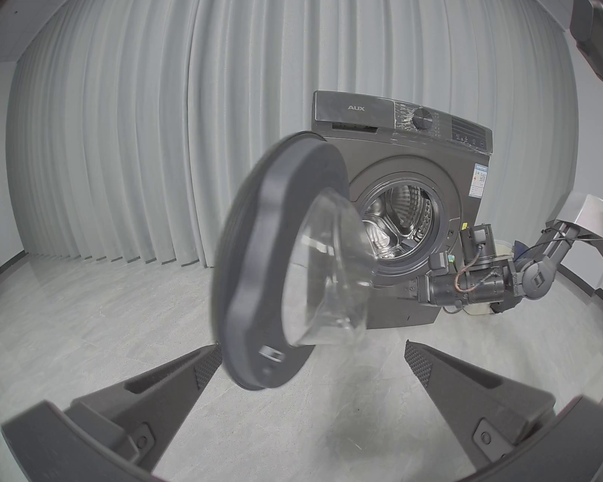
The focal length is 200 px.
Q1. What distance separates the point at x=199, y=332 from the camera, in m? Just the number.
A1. 0.740

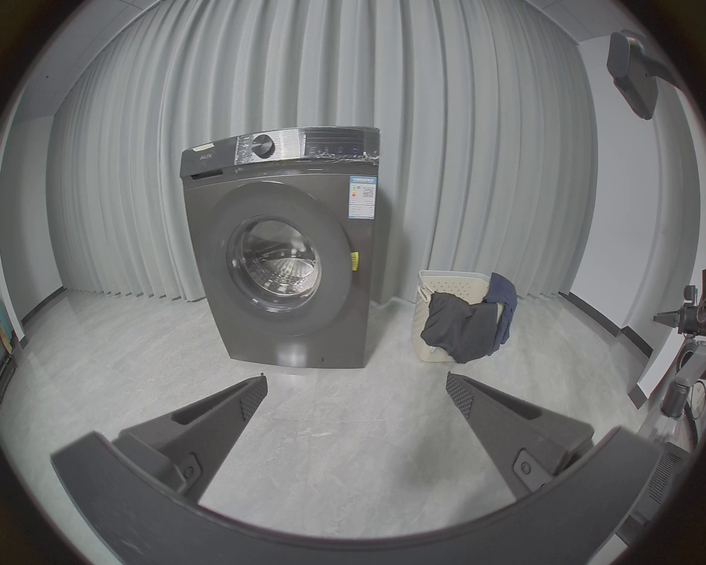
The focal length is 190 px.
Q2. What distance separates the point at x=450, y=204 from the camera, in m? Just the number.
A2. 1.001

